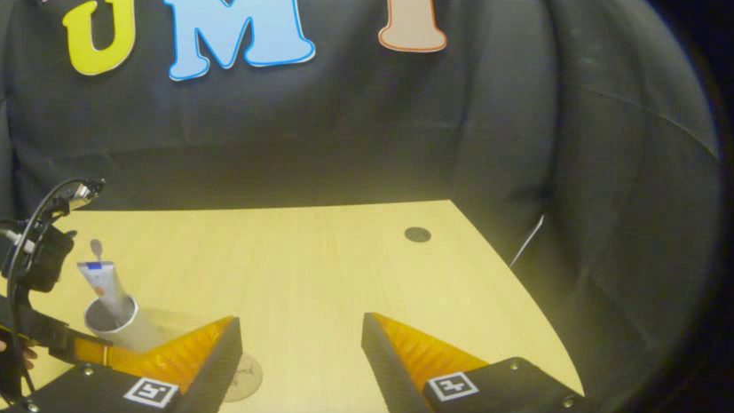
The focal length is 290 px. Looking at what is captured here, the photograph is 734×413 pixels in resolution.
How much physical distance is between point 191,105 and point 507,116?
2.371 feet

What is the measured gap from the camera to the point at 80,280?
0.290 m

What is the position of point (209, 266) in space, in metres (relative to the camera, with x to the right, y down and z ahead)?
(-0.248, 0.113, 0.400)

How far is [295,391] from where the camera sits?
22.9cm

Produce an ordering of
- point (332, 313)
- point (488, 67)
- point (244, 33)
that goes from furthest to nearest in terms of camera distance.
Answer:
point (488, 67)
point (244, 33)
point (332, 313)

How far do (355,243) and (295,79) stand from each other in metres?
0.385

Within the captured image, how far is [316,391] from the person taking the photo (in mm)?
233

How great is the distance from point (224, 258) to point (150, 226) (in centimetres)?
24.4

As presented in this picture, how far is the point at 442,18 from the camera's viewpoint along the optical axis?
47.5 centimetres

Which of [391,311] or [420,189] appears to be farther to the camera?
[420,189]

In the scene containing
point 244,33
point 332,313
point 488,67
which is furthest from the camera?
point 488,67

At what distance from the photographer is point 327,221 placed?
22.34 inches

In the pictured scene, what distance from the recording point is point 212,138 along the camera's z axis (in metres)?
0.555

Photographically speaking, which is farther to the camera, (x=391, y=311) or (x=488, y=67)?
(x=488, y=67)

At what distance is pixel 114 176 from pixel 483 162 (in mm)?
956

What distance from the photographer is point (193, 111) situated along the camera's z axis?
20.51 inches

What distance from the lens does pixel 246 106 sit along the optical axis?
531mm

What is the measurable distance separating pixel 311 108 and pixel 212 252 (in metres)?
0.376

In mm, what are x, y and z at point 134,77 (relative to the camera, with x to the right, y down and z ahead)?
(-541, -366, 452)

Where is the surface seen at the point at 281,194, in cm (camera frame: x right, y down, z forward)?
(-19.5, -3.0, 63.5)

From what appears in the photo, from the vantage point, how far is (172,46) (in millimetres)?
441

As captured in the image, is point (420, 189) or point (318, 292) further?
point (420, 189)

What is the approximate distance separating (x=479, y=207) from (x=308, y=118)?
47.4 centimetres
